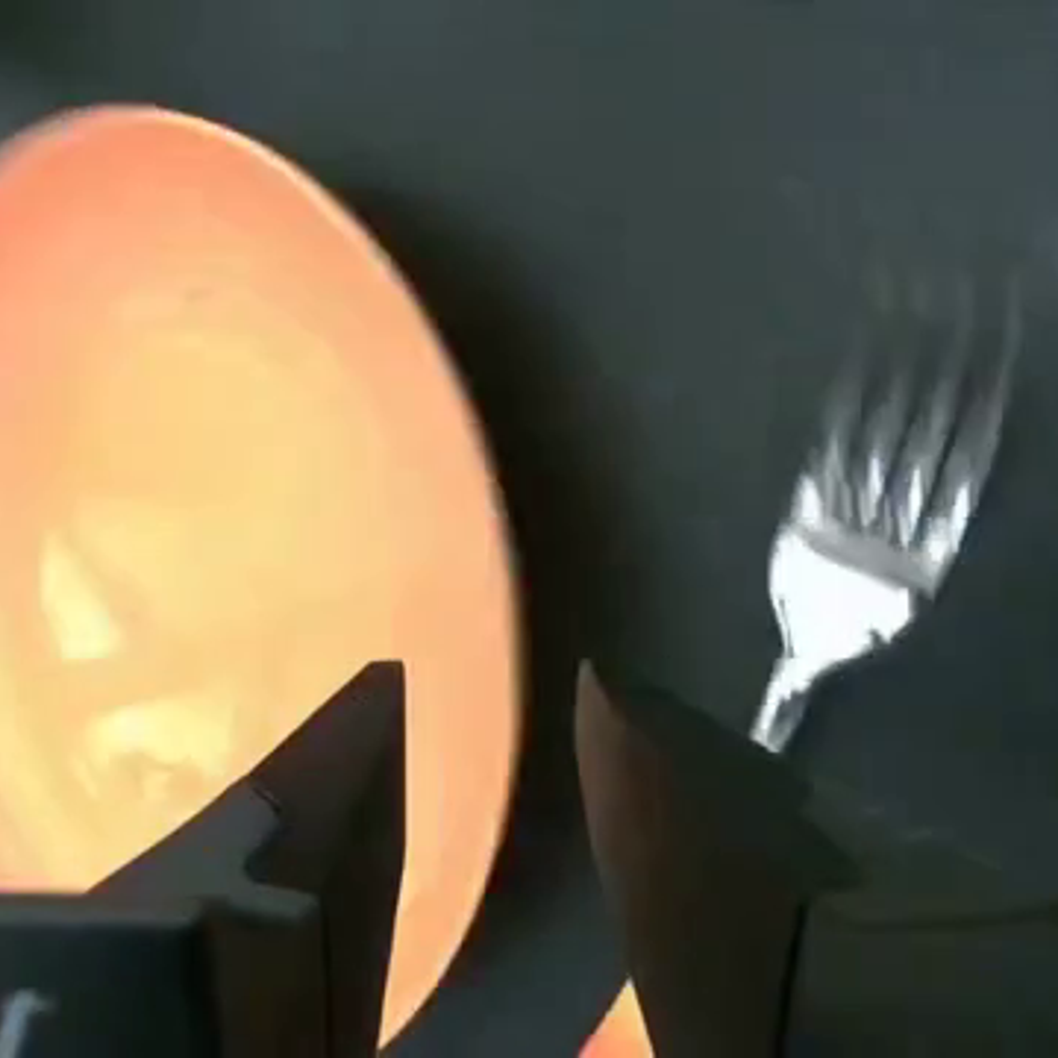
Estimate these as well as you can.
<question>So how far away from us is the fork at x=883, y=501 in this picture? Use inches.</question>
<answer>6.5 inches</answer>
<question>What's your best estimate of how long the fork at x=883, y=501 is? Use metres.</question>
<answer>0.084 metres</answer>
